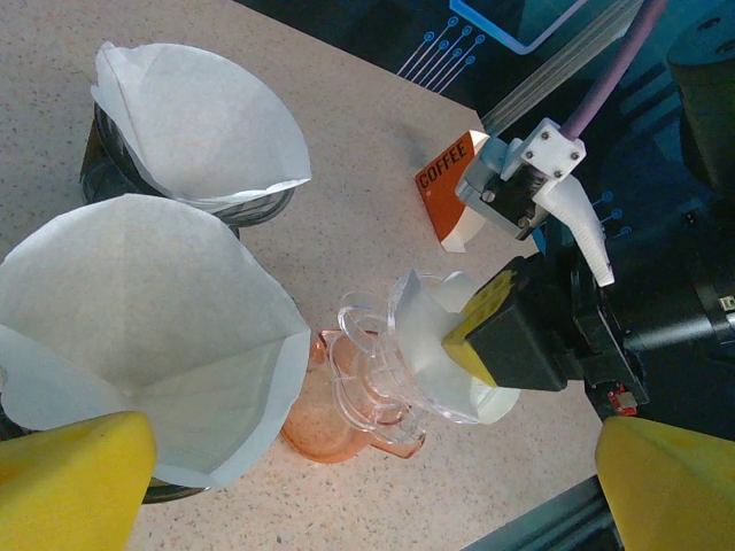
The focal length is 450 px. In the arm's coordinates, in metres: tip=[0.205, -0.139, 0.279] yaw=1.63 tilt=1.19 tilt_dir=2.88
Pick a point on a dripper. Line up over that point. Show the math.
Dripper: at (380, 380)
Spot straight below the gripper: (223, 490)
Error right in the image: about 0.118 m
Error up in the image: about 0.088 m
Image right, in the arm's axes = (cos(yaw), sin(yaw)) = (cos(1.63), sin(1.63)) = (-0.059, 0.998)
Image up, in the arm's axes = (-sin(yaw), cos(yaw)) = (-0.998, -0.059)
Move = error right * image right + error up * image up = 0.118 * (-0.059, 0.998) + 0.088 * (-0.998, -0.059) = (-0.095, 0.113) m
Target = tip + move = (0.205, -0.139) + (-0.095, 0.113) = (0.110, -0.026) m
Length of the move = sqrt((-0.095)^2 + 0.113^2) = 0.148 m
Lined up before moving (within 0.02 m)? 0.148 >= 0.02, so no
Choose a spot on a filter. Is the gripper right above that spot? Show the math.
Filter: at (431, 344)
Spot straight below the gripper: (223, 490)
Error right in the image: about 0.116 m
Error up in the image: about 0.093 m
Image right, in the arm's axes = (cos(yaw), sin(yaw)) = (cos(1.63), sin(1.63)) = (-0.059, 0.998)
Image up, in the arm's axes = (-sin(yaw), cos(yaw)) = (-0.998, -0.059)
Move = error right * image right + error up * image up = 0.116 * (-0.059, 0.998) + 0.093 * (-0.998, -0.059) = (-0.100, 0.110) m
Target = tip + move = (0.205, -0.139) + (-0.100, 0.110) = (0.105, -0.029) m
Length of the move = sqrt((-0.100)^2 + 0.110^2) = 0.149 m
Lined up (within 0.02 m)? 0.149 >= 0.02, so no
